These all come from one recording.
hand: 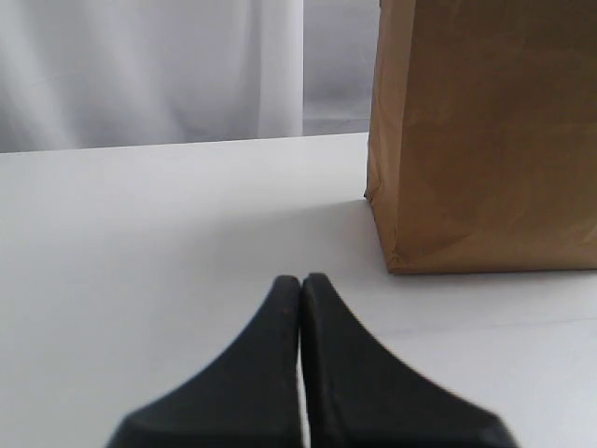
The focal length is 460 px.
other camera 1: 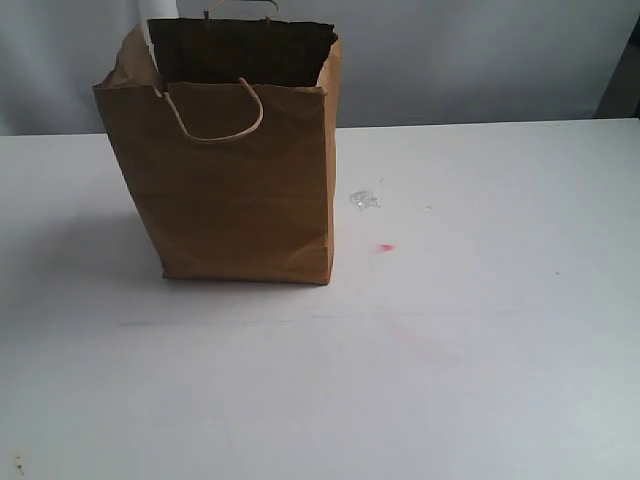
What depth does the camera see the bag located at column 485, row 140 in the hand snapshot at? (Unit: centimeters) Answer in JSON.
{"answer_cm": 32.9}
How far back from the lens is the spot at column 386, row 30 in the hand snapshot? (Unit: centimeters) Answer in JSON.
{"answer_cm": 36.6}
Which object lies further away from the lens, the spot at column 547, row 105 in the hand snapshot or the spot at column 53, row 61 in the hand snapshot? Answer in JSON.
{"answer": "spot at column 53, row 61 in the hand snapshot"}
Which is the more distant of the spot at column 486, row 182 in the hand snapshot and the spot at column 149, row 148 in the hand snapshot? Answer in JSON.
{"answer": "spot at column 149, row 148 in the hand snapshot"}
